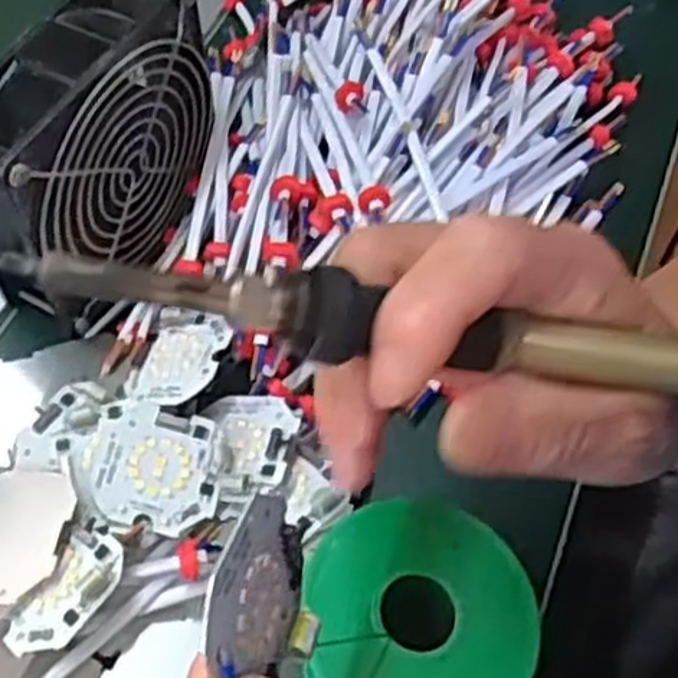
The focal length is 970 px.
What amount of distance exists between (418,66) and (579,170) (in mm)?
88

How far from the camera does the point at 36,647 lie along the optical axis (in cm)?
32.7

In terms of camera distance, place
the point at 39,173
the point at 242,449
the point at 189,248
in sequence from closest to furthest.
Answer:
1. the point at 39,173
2. the point at 242,449
3. the point at 189,248

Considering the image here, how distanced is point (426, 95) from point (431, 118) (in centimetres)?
1.1

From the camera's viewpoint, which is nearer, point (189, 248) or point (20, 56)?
point (20, 56)

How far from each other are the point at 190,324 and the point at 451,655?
0.567ft

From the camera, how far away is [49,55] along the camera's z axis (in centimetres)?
34.9

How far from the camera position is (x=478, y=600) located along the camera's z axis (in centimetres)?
30.2

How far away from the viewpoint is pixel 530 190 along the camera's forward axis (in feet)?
1.459

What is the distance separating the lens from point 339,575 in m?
0.307

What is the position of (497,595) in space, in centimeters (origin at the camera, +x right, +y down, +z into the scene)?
(4.5, 7.3, 30.2)

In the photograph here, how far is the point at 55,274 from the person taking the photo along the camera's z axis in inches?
8.19

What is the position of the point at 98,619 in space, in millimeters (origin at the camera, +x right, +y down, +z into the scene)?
(-84, 95, 344)

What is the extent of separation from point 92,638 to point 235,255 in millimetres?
161

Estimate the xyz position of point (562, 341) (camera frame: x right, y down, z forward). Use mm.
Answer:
(52, 0, 240)

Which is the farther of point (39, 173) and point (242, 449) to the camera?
point (242, 449)

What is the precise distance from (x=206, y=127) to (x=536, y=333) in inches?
9.45

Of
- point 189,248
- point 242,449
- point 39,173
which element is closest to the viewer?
point 39,173

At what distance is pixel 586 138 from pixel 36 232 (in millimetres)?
262

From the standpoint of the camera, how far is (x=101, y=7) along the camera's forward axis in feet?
1.236

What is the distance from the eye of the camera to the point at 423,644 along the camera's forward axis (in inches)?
11.72

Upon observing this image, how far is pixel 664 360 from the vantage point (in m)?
0.248
